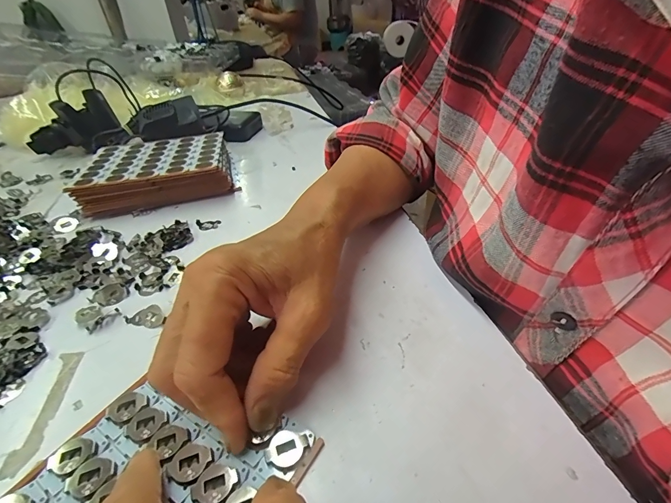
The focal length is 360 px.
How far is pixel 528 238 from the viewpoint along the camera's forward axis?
180mm

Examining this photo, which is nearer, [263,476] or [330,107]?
[263,476]

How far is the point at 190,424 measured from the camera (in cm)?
19.2

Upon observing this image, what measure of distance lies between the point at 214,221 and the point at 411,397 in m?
0.254

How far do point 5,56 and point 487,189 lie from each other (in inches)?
35.25

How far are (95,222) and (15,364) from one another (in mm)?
180

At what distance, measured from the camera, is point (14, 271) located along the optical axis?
30.8 centimetres

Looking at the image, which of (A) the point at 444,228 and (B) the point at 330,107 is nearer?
(A) the point at 444,228

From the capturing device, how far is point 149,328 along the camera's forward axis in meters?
0.251

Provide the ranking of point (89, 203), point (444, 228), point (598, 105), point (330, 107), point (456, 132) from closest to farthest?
point (598, 105)
point (456, 132)
point (444, 228)
point (89, 203)
point (330, 107)

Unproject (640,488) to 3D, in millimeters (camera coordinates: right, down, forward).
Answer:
(140, 109, 164)

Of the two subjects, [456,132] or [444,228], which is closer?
[456,132]

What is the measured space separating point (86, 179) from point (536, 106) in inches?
15.88

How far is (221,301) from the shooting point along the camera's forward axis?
0.165 meters

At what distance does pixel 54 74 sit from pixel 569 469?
2.630 feet

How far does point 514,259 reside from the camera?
0.632 ft

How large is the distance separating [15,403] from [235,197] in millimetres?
252

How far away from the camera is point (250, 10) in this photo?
2.197m

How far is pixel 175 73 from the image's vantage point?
692 mm

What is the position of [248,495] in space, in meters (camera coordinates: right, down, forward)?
(-0.039, 0.110, 0.161)

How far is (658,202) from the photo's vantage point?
12.9 centimetres

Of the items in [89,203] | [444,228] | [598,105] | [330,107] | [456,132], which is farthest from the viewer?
[330,107]

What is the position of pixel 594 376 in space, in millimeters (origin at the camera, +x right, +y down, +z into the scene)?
(131, 63, 180)
